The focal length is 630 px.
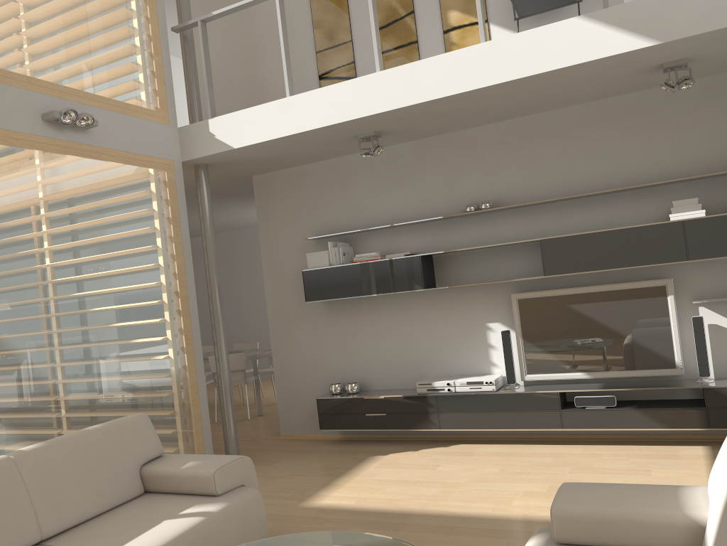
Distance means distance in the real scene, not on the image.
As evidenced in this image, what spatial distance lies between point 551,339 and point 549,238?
844 millimetres

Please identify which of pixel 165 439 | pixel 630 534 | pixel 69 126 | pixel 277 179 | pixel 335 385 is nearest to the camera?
pixel 630 534

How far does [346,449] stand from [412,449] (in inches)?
24.9

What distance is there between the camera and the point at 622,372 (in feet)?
16.1

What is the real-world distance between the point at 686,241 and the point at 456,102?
6.32ft

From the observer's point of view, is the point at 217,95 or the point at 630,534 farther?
the point at 217,95

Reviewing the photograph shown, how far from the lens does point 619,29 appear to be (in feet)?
12.9

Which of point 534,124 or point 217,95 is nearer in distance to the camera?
point 534,124

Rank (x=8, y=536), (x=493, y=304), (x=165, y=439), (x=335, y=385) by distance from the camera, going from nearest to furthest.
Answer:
(x=8, y=536), (x=165, y=439), (x=493, y=304), (x=335, y=385)

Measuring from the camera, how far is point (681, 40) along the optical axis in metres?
3.80

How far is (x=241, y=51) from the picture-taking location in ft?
21.3

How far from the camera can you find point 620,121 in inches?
195

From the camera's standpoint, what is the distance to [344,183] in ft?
19.8

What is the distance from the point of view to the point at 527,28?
5.23 meters

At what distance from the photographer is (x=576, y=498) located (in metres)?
2.33

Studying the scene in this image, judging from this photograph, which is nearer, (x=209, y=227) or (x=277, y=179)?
(x=209, y=227)

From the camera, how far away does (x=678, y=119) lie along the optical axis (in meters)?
4.77

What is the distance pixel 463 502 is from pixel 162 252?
303cm

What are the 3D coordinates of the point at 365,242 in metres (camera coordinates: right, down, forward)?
(0.02, -0.29, 5.95)

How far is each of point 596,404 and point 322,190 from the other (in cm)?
313

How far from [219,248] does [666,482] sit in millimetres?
8932

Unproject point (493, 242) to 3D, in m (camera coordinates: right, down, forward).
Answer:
(1.12, -0.26, 5.41)

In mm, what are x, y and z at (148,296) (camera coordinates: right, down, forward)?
(-1694, 182, 4966)
